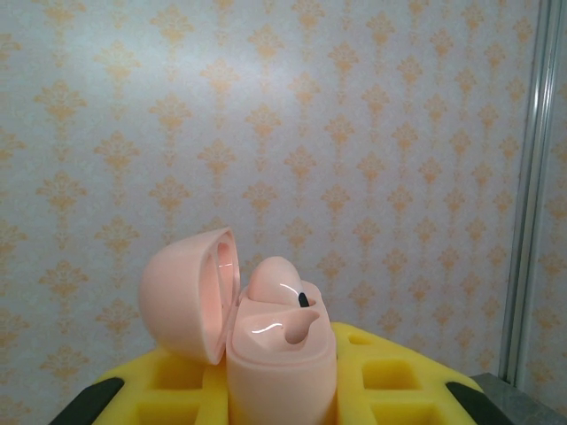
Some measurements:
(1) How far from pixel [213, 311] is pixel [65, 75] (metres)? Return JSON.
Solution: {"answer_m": 0.523}
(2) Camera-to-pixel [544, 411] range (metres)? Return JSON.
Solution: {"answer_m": 0.689}
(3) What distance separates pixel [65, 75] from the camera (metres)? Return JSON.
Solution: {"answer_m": 0.464}
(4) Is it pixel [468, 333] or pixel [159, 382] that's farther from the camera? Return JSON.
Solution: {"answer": "pixel [468, 333]"}
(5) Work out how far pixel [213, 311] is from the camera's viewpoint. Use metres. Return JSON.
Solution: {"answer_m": 0.069}
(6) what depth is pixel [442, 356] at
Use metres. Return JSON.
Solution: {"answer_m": 0.767}
